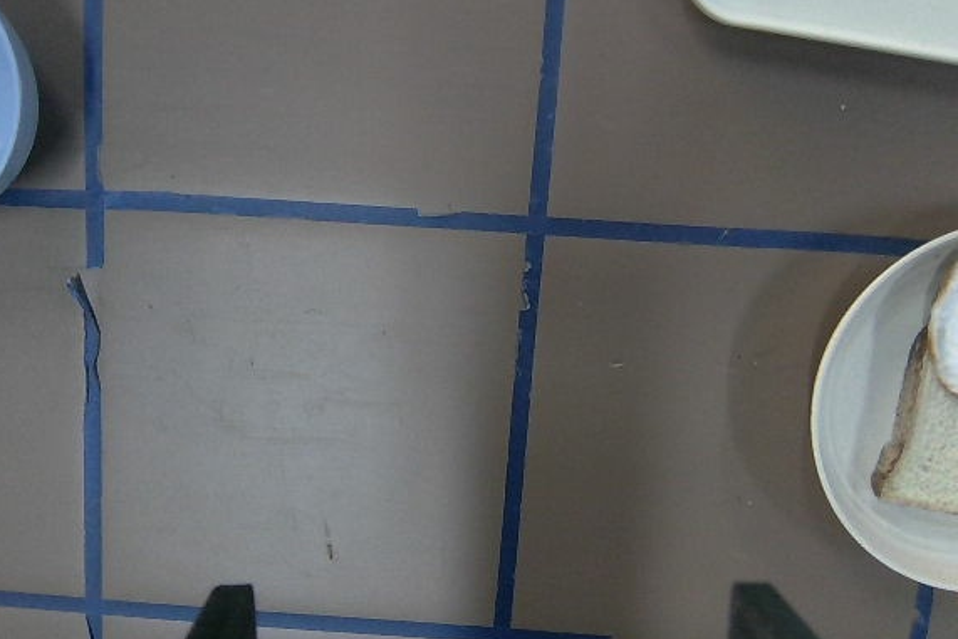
Q1. Is the bread seen at (915, 473) sitting left or right of the fingertips? Tell me briefly.
A1. Right, as far as I can tell.

Q2. Tell me the distance from the viewpoint to the bread seen at (915, 473). Tell me briefly.
A2. About 41.5 centimetres from the camera.

